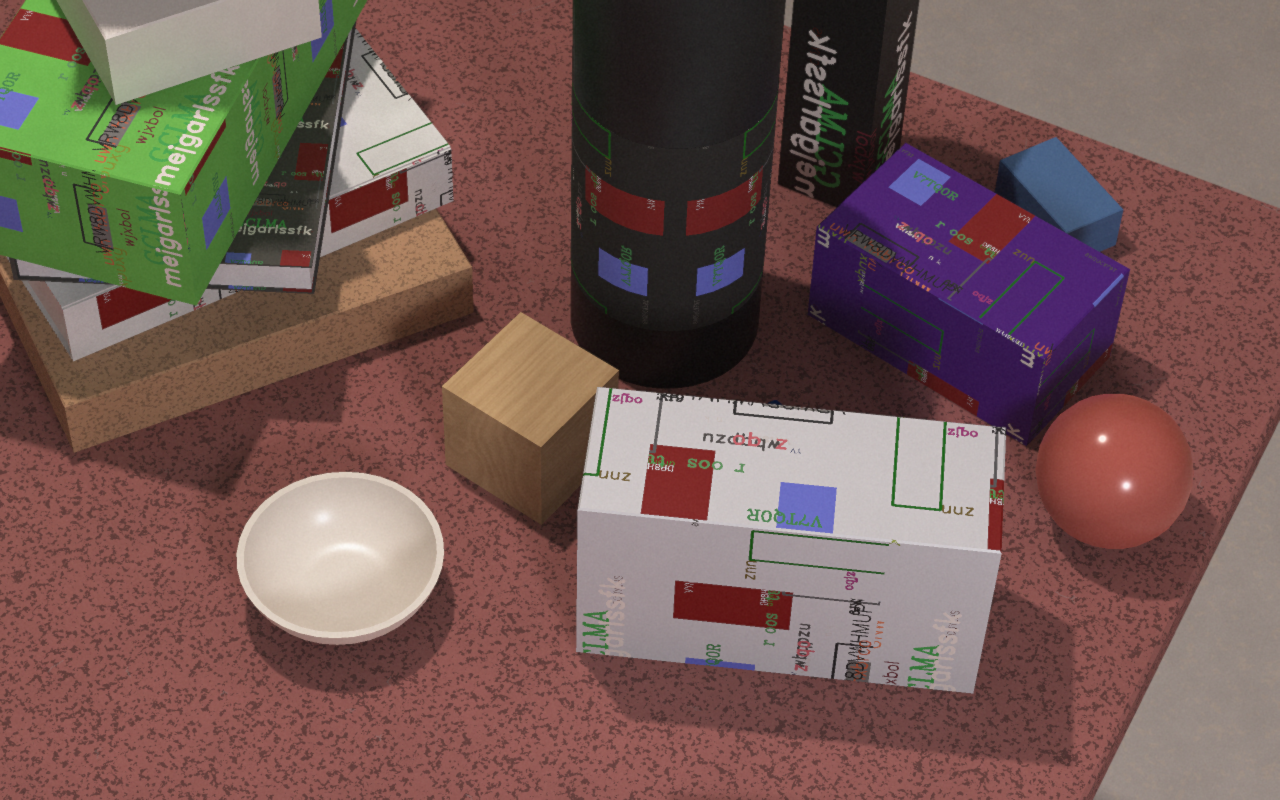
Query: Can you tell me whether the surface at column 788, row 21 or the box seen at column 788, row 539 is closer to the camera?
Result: box seen at column 788, row 539
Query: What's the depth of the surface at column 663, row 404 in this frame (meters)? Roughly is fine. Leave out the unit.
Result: 1.2
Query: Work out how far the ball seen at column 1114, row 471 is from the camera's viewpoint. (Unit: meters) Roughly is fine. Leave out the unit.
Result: 1.2
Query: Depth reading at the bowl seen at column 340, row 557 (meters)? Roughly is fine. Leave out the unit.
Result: 1.2
